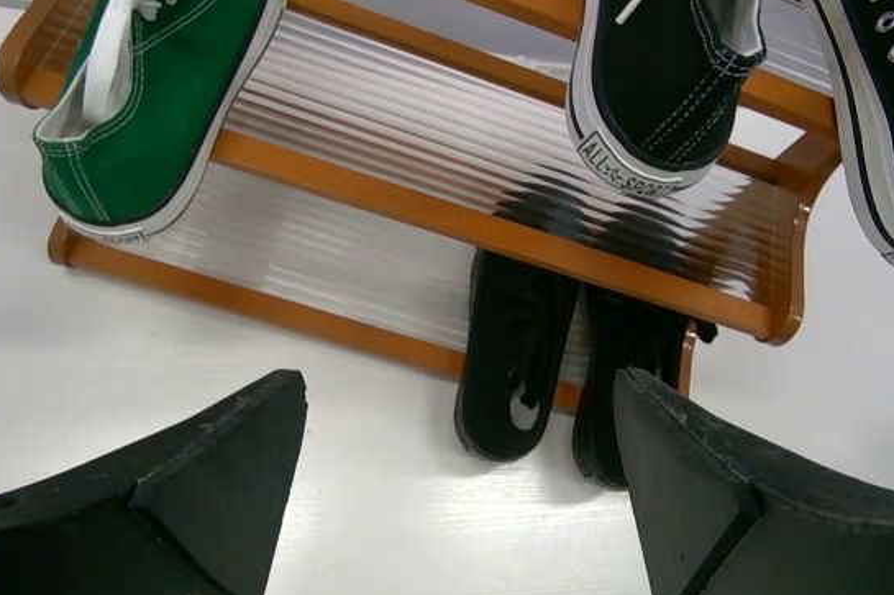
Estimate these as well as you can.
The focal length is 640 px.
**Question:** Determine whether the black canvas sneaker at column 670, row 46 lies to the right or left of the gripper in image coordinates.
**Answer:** right

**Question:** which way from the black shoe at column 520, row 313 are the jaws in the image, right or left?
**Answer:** left

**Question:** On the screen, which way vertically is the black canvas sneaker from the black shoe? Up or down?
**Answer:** up

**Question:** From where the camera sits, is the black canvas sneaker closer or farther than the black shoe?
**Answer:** closer

